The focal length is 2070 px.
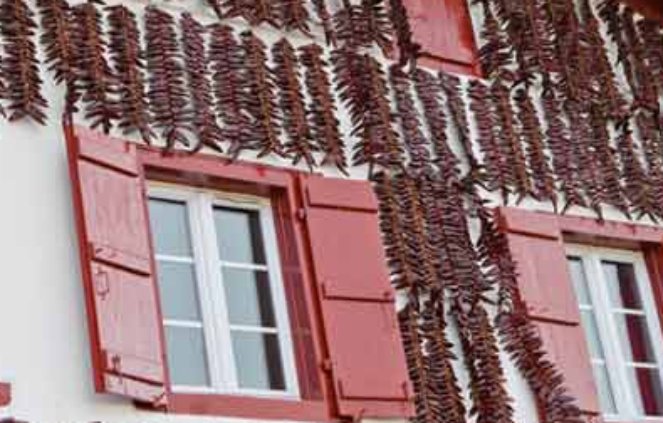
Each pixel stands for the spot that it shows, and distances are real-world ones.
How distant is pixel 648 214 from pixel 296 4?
2.42 m

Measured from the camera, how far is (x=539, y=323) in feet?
32.2

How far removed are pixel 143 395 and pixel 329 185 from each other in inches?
66.6

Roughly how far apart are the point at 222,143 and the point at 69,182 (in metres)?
0.89

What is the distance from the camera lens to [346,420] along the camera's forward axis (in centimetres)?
873

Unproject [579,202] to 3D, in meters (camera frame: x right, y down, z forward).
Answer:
(1.27, -0.05, 10.58)

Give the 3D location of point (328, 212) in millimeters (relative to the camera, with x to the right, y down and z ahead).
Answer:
(-15, 4, 9183)

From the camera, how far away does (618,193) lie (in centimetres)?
1084

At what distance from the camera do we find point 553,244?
10.2 m

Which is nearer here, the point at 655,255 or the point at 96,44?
the point at 96,44

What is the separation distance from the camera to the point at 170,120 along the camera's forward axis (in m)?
8.79

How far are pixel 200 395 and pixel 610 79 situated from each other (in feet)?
12.8

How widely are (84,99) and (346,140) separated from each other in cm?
151

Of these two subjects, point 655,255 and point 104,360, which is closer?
point 104,360

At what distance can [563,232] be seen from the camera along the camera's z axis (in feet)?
34.1

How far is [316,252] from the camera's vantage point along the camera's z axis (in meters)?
9.04

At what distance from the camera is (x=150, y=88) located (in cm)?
881

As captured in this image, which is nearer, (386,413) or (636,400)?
(386,413)

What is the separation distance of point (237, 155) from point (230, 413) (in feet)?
4.12

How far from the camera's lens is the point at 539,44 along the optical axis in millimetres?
10976

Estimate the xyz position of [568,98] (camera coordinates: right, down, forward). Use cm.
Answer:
(125, -60, 1095)
